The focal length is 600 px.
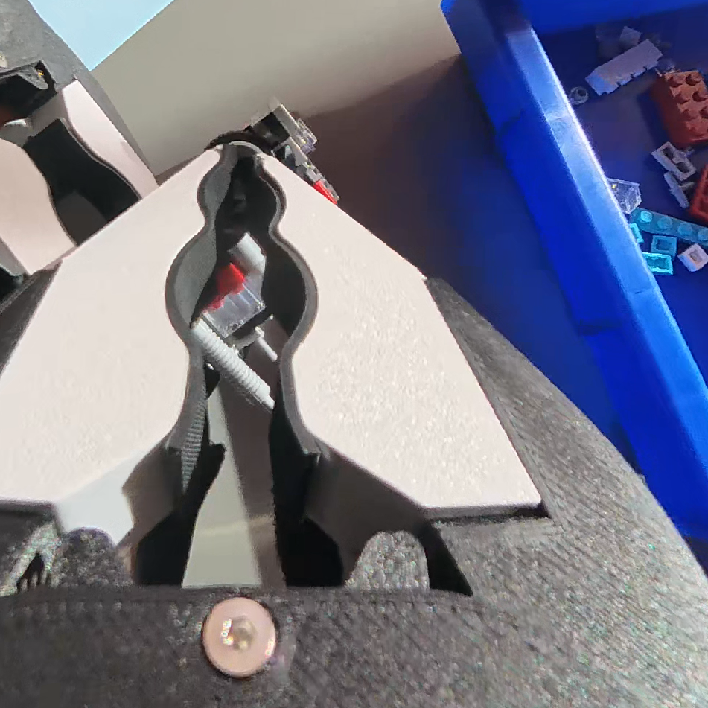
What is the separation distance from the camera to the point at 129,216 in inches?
4.02

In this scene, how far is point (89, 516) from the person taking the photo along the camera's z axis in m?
0.066

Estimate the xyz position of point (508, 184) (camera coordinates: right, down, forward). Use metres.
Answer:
(0.062, -0.073, 0.258)

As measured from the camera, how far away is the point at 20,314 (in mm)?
82

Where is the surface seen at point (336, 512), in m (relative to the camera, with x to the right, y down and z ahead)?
(-0.003, 0.018, 0.077)

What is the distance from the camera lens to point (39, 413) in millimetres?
71

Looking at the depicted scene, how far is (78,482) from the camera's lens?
6.6 cm

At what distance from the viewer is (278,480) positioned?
0.213 meters

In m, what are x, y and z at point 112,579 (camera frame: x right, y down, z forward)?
(-0.024, 0.021, 0.060)

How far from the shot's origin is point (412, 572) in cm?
6.7

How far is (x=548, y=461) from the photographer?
0.080 m

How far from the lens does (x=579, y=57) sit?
0.269 meters
